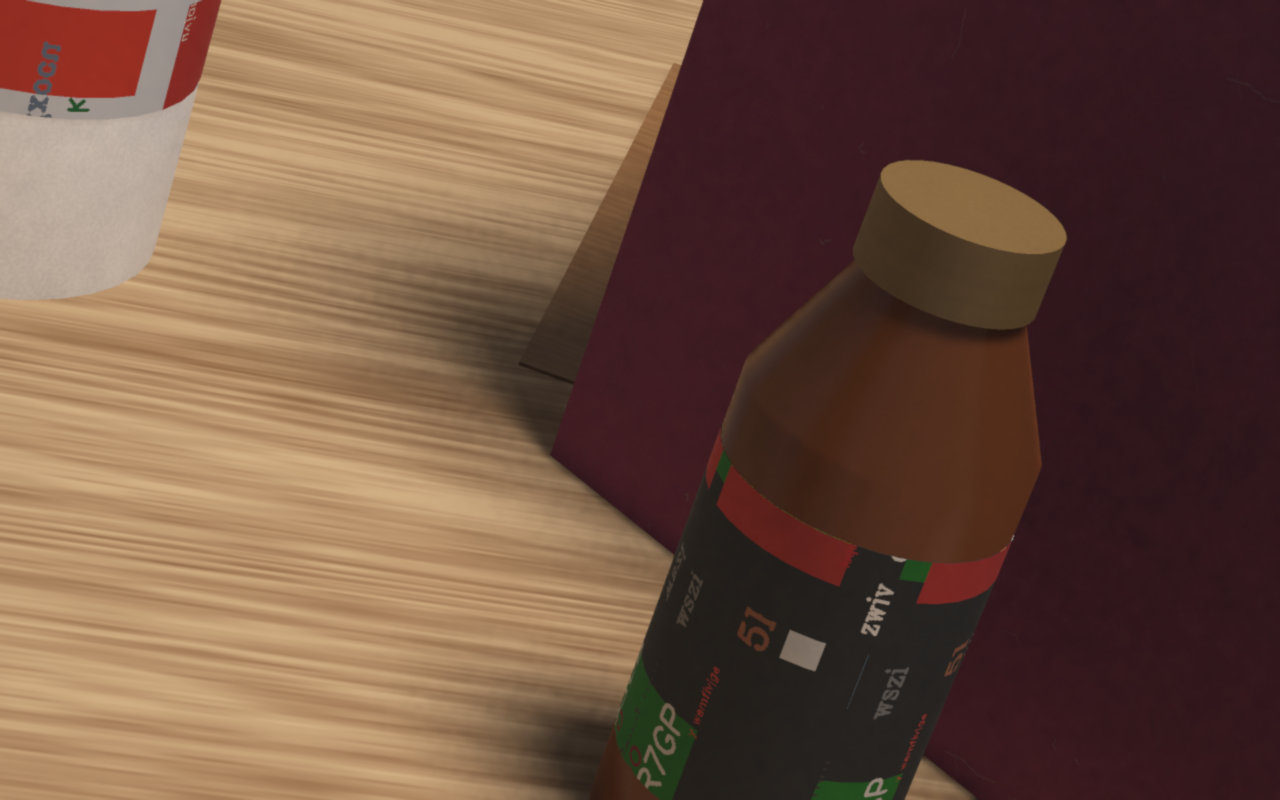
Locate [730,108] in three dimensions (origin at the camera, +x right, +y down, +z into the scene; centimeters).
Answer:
(1.7, -5.4, 59.5)

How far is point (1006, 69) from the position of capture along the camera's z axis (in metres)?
0.550

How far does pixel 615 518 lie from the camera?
62.6 centimetres

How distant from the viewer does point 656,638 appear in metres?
0.515

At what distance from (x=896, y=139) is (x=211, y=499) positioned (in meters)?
0.141

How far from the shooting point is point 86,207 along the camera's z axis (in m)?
0.628

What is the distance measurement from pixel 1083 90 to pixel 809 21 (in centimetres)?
6.2

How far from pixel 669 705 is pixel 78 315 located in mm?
180

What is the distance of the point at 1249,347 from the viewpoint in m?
0.522

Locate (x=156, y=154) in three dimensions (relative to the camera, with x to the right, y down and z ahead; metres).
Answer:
(-0.096, -0.049, 0.638)

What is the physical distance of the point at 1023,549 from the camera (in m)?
0.559

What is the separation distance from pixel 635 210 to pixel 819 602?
0.145 m

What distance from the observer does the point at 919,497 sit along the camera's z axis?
48.2cm

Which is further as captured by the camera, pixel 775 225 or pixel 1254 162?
pixel 775 225

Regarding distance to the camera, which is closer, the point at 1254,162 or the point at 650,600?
the point at 1254,162

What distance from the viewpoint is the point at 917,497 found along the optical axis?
482mm

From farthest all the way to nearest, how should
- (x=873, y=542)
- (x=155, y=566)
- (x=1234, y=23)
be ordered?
(x=155, y=566), (x=1234, y=23), (x=873, y=542)

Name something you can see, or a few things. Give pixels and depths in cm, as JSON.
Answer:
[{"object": "bottle", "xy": [850, 513], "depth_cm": 48.4}]
